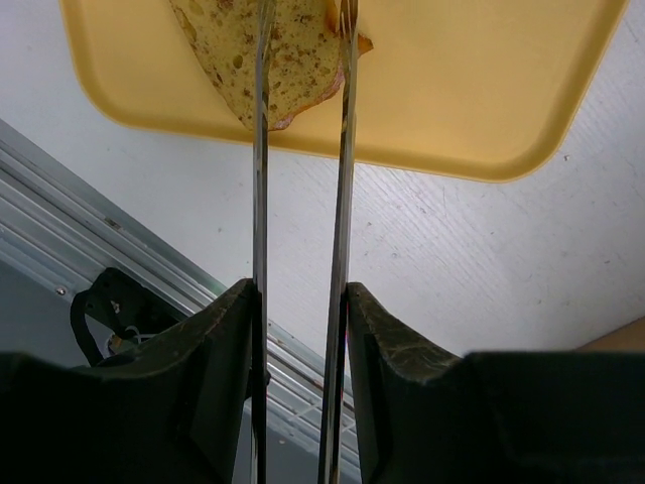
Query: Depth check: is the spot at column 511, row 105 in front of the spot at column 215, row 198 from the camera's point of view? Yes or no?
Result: yes
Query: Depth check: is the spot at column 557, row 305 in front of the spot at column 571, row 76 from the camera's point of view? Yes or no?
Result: no
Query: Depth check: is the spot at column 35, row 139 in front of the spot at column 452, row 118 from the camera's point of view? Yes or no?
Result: no
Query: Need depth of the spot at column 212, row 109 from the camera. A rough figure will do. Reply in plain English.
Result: That's 27 cm.
